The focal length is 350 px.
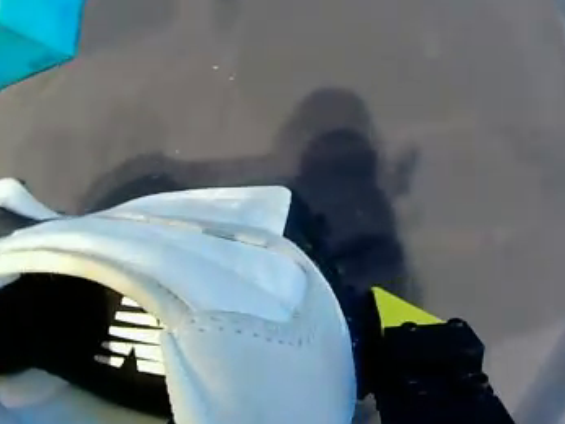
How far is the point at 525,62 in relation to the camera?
0.867 feet

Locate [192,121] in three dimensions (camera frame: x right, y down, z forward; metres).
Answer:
(-0.090, -0.085, 0.324)

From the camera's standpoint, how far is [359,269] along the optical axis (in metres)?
0.320

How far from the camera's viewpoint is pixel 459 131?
0.942 ft

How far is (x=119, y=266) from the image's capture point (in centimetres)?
7.0

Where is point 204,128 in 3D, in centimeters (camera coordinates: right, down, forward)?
(-7.8, -7.9, 32.3)

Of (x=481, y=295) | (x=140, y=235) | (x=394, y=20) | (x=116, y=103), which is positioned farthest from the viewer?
(x=116, y=103)

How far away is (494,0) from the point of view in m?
0.259

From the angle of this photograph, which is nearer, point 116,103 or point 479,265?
point 479,265

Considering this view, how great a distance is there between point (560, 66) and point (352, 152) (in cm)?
25.7

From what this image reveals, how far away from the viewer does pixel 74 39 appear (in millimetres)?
330

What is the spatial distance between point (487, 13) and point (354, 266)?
0.964ft

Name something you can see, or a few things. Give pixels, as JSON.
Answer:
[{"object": "white shoe", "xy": [199, 297]}]

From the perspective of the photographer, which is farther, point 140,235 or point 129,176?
point 129,176

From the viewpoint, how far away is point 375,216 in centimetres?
31.0

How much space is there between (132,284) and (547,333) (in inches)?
16.88

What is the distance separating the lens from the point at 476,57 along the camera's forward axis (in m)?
0.273

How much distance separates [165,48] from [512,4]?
1.241ft
